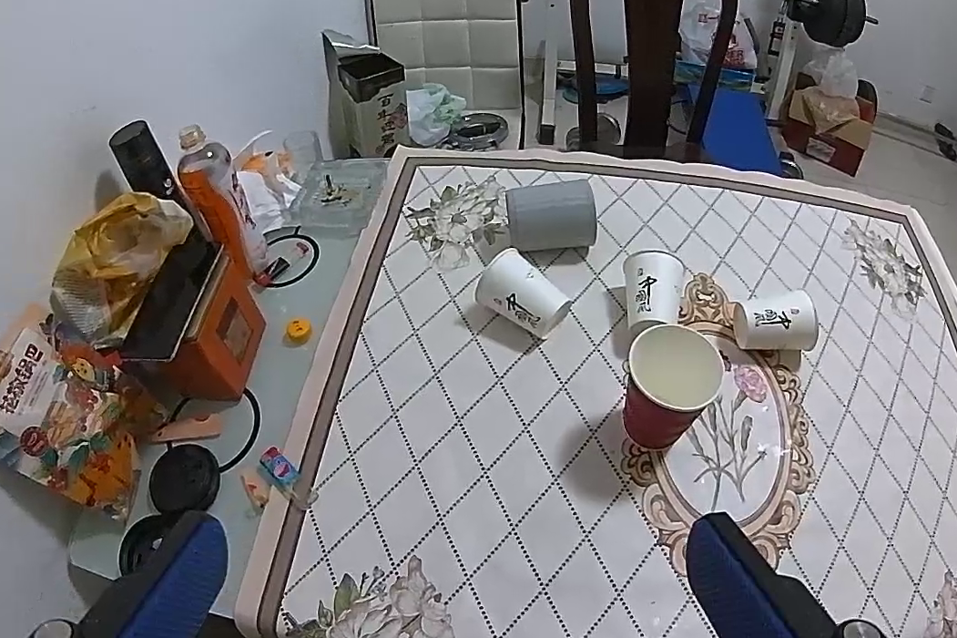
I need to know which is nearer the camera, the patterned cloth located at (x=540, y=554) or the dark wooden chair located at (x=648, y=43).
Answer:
the patterned cloth
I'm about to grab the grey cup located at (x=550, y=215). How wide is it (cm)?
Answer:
10.8 centimetres
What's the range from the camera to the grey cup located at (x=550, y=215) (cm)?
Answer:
65.2 centimetres
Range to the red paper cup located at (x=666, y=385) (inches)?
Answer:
18.3 inches
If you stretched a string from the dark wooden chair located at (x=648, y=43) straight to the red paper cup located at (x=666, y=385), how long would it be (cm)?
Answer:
109.9 centimetres
